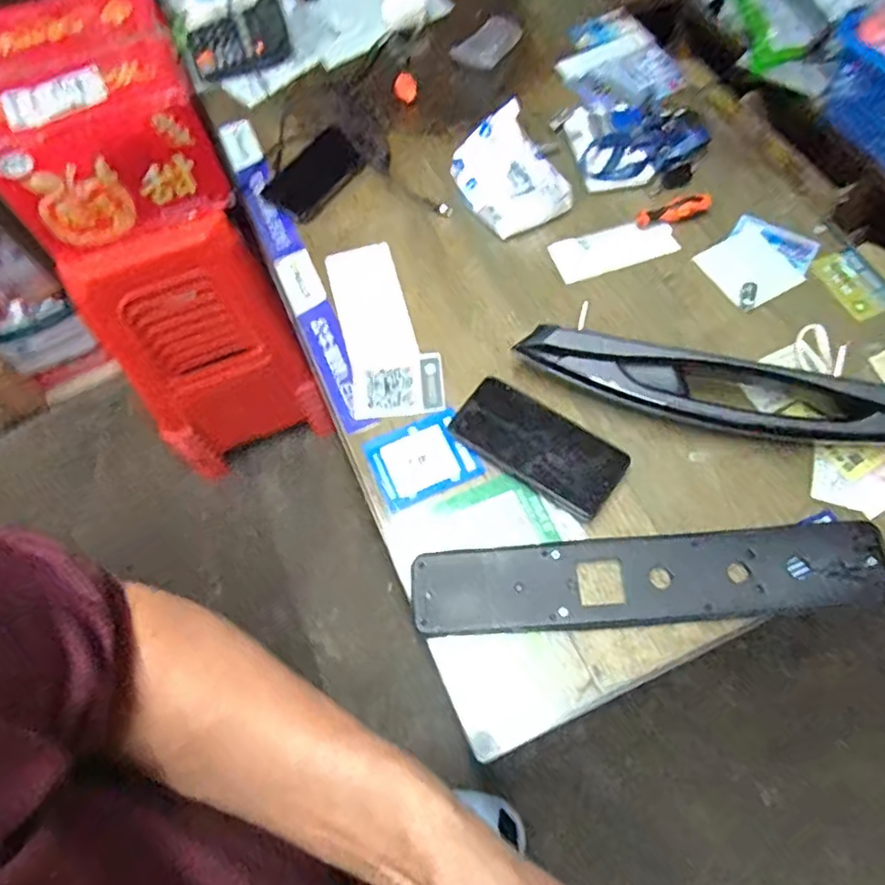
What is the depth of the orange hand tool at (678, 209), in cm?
70.9
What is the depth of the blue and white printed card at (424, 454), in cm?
60.3
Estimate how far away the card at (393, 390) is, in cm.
63.8
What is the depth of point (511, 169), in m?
0.675
